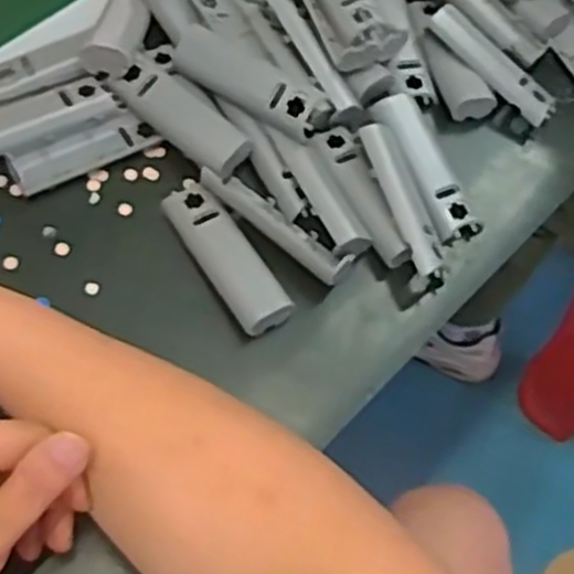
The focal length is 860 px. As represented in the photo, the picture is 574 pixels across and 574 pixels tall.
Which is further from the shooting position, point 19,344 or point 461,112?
point 461,112

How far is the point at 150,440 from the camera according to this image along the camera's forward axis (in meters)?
0.40

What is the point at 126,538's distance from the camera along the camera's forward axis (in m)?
0.41

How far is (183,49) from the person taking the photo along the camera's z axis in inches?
22.14

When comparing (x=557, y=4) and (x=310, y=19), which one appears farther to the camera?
(x=557, y=4)

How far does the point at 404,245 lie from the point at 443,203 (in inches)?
2.08

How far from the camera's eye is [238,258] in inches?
20.11

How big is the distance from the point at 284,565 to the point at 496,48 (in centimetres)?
40.2

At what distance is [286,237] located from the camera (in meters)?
0.53

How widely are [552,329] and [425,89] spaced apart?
2.997 feet

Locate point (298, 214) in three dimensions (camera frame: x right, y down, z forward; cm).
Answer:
(0.6, -4.6, 53.7)

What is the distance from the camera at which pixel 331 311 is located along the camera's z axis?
52.3 cm

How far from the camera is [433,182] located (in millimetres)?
564

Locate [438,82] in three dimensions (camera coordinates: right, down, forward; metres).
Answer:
(0.104, -0.143, 0.601)

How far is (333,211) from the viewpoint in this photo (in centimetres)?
52.4

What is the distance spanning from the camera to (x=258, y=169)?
549 millimetres

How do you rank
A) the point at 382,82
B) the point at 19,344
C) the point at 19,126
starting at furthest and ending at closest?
1. the point at 382,82
2. the point at 19,126
3. the point at 19,344

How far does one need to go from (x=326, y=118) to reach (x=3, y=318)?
25.2 cm

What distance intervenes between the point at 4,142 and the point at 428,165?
0.27m

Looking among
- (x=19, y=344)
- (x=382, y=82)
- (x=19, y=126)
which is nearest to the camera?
(x=19, y=344)

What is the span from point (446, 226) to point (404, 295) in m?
0.05

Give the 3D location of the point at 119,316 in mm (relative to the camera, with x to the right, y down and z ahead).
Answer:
(-98, 17, 498)

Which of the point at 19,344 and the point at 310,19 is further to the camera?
the point at 310,19
